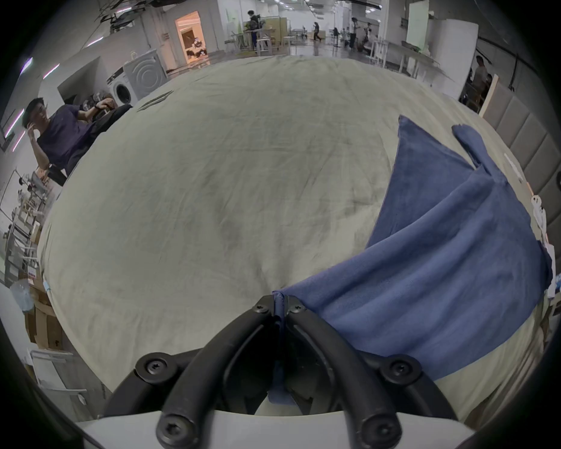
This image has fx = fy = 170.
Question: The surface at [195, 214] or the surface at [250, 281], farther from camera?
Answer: surface at [195, 214]

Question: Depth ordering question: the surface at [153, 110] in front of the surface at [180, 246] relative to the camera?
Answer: No.

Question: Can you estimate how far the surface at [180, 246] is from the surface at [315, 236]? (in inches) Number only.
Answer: 4.4

